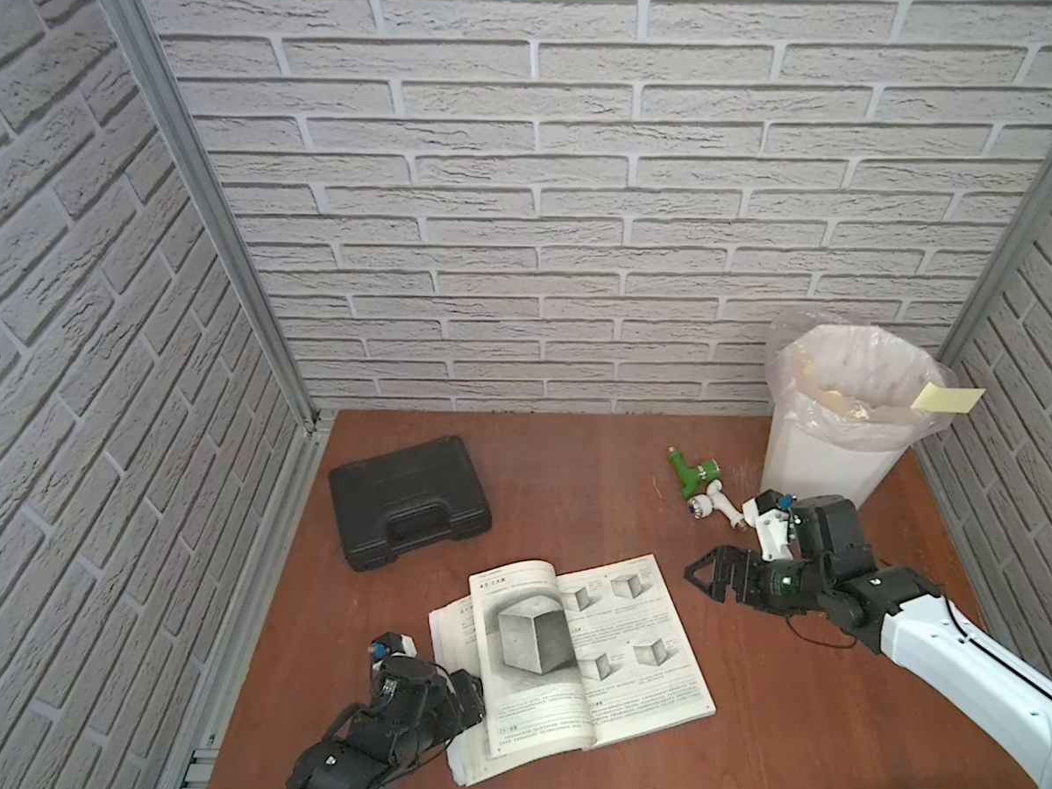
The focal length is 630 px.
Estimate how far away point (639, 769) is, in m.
0.832
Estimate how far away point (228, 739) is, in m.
0.853
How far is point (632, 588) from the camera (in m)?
0.982
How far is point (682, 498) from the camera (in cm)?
109.8
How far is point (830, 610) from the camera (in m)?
0.636
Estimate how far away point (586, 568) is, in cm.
101.0
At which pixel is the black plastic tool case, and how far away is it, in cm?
(389, 507), 102.1 cm
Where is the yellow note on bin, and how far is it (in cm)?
(935, 400), 87.8 cm
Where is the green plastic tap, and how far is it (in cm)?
(695, 480), 111.3 cm
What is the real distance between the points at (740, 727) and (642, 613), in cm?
20.4
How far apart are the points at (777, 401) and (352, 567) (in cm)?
69.2
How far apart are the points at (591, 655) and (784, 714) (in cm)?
27.8
